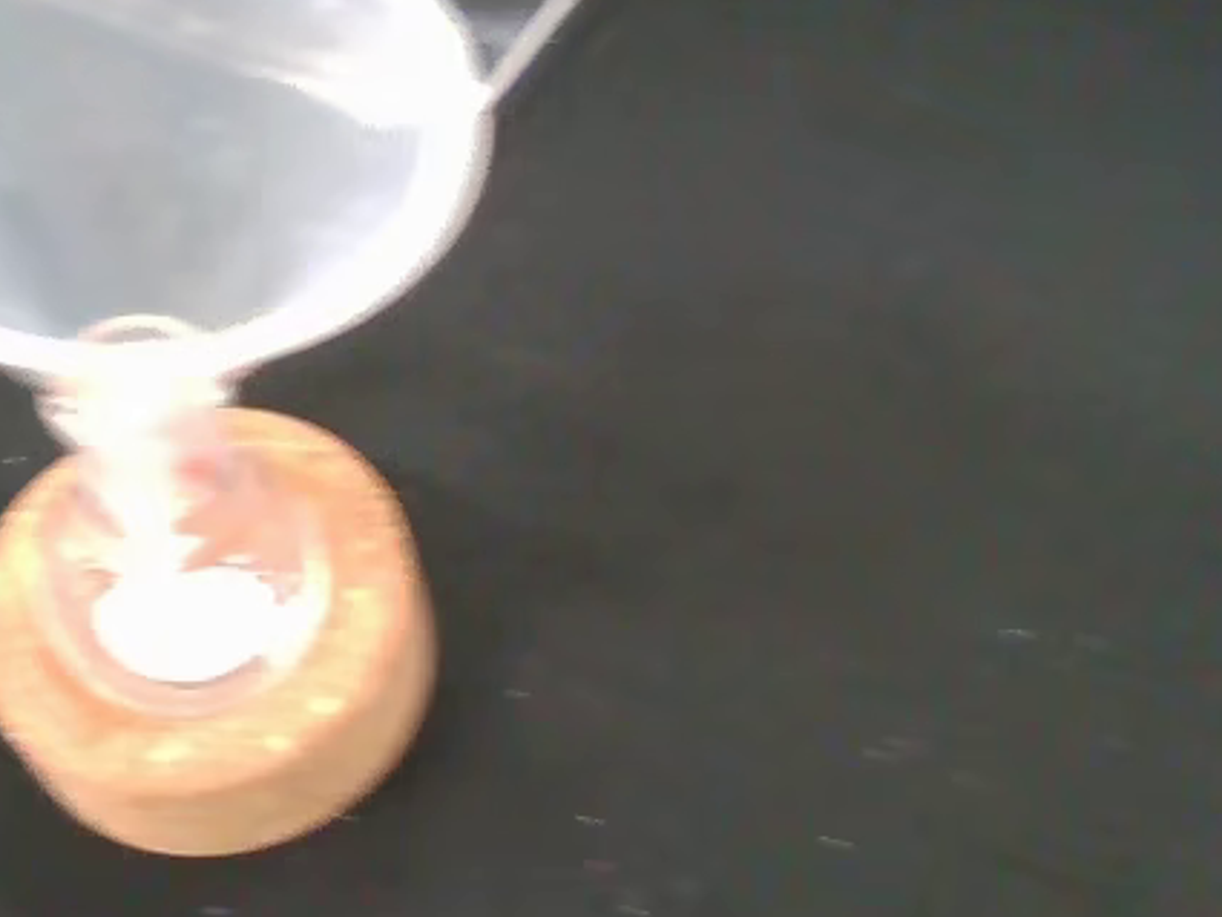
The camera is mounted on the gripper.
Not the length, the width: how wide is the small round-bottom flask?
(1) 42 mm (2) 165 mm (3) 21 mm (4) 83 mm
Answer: (4)
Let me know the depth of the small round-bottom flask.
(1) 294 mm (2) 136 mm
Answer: (1)
